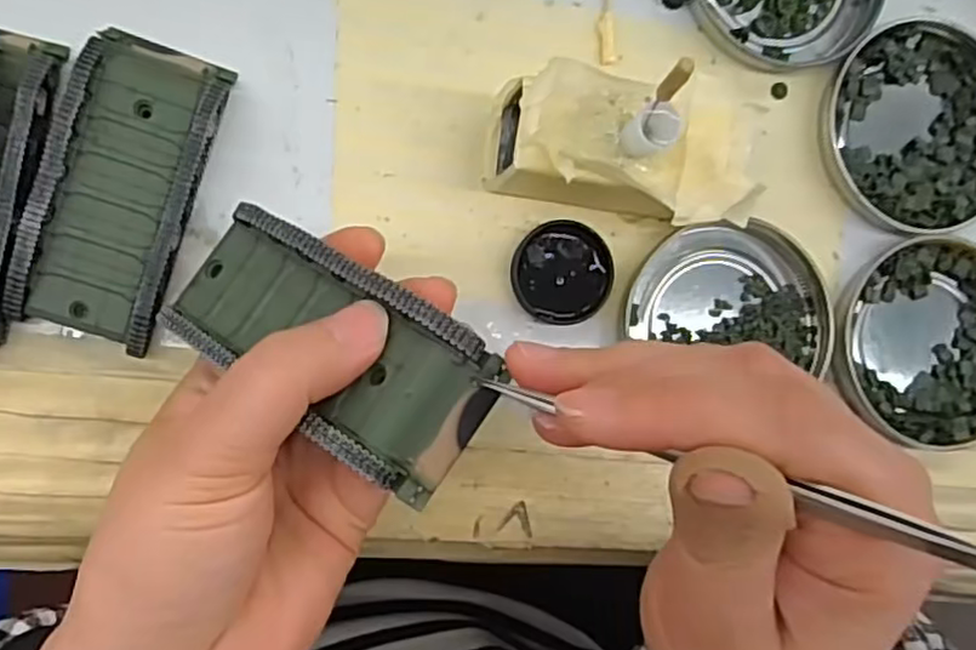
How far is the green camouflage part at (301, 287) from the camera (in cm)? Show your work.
Opposite edges: (206, 258), (470, 441)
Actual size ≈ 8.5 cm
Apparent size = √((470 - 206)² + (441 - 258)²) = 321 px
Focal length ≈ 750 px
Depth = focal length × actual size / apparent size = 750 × 8.5 / 321 = 19.9 cm
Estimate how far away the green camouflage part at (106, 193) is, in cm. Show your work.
Opposite edges: (159, 46), (68, 329)
Actual size ≈ 9.4 cm
Apparent size = √((159 - 68)² + (329 - 46)²) = 297 px
Depth = focal length × actual size / apparent size = 750 × 9.4 / 297 = 23.7 cm
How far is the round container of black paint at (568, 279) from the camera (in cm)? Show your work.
Opposite edges: (561, 220), (561, 326)
Actual size ≈ 3.8 cm
Apparent size = 326 - 220 = 106 px
Depth = focal length × actual size / apparent size = 750 × 3.8 / 106 = 26.9 cm
